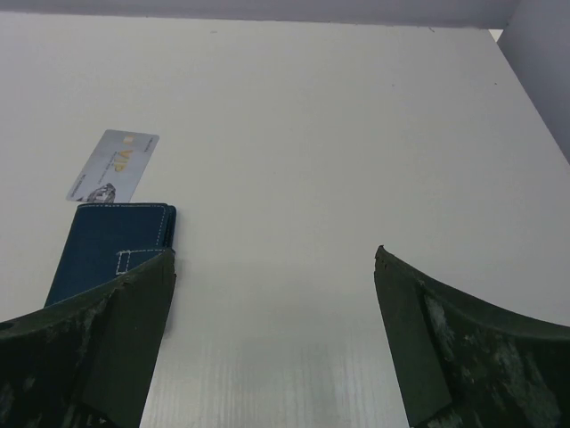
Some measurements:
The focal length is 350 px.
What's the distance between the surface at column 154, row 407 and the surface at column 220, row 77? 33.2 cm.
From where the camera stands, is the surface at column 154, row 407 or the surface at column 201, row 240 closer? The surface at column 154, row 407.
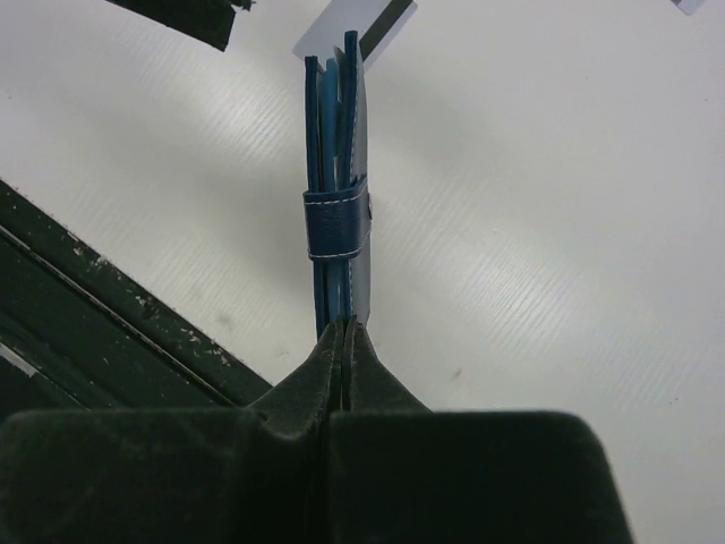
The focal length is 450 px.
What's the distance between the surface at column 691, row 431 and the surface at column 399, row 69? 33.7 cm.
